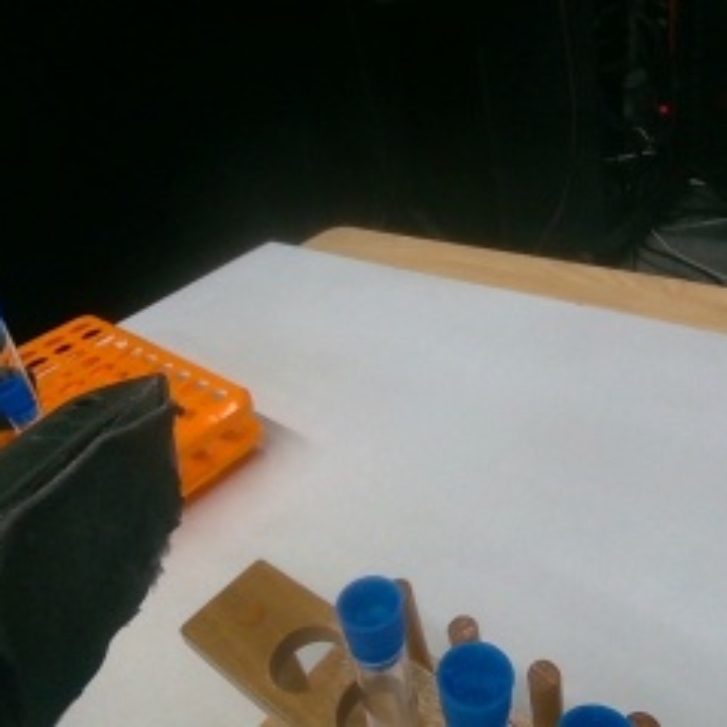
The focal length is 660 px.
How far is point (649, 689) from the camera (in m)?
0.254
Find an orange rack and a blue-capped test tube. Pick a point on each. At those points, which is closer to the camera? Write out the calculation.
Orange rack: at (83, 355), depth ≈ 49.1 cm
Blue-capped test tube: at (371, 601), depth ≈ 16.6 cm
Comparison: 16.6 < 49.1
Closer to the camera: blue-capped test tube
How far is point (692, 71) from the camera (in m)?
1.964
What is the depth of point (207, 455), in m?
0.397
